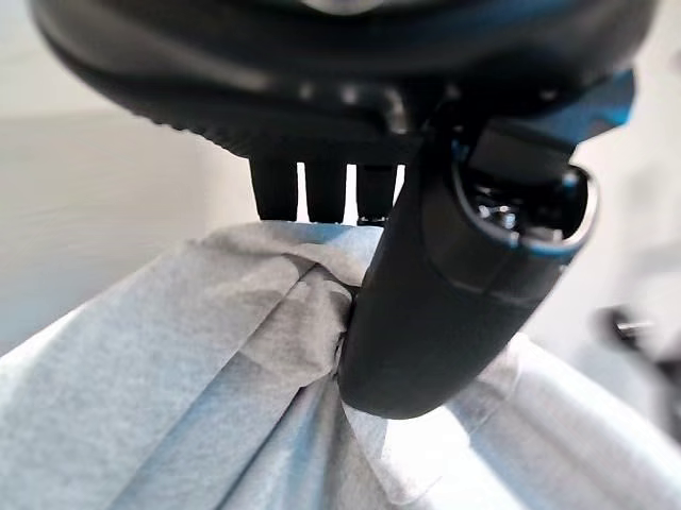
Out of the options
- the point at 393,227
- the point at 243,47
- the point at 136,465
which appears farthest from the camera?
the point at 136,465

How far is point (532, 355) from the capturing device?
0.356 feet

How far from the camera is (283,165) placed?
0.104m

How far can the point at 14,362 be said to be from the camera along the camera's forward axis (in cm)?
9.5

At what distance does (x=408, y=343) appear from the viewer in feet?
0.228

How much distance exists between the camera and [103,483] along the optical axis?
8.8 centimetres

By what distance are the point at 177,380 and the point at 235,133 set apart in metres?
0.078

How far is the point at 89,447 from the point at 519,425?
0.128m

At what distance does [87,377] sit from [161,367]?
1.9 cm

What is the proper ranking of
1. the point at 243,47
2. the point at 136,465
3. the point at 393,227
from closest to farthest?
the point at 243,47 → the point at 393,227 → the point at 136,465

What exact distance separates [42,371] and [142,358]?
2.7 centimetres

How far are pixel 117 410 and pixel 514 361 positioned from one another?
0.406 ft

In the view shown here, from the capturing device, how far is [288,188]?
0.356 ft

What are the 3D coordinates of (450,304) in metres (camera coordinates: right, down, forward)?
(0.018, 0.007, 0.060)

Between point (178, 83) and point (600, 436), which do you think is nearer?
point (178, 83)

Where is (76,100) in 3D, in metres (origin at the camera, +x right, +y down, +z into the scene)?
(-0.105, -0.062, 0.119)

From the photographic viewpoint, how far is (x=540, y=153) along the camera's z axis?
1.90 inches

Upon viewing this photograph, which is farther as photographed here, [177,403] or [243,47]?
[177,403]

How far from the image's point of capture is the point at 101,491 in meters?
0.088

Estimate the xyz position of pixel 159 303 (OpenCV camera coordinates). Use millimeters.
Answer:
(-63, 12, 104)

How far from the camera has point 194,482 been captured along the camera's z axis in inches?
3.72

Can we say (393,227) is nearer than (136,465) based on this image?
Yes

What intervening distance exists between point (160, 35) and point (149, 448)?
0.103m
